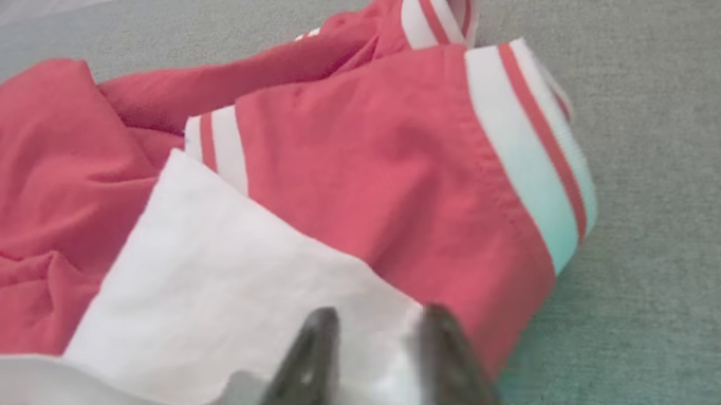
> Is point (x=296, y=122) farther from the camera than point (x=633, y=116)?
No
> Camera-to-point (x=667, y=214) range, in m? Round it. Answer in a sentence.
The depth is 0.15 meters.
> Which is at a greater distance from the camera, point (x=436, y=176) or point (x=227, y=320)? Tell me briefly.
Looks like point (x=436, y=176).
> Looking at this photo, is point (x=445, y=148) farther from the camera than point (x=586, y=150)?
No
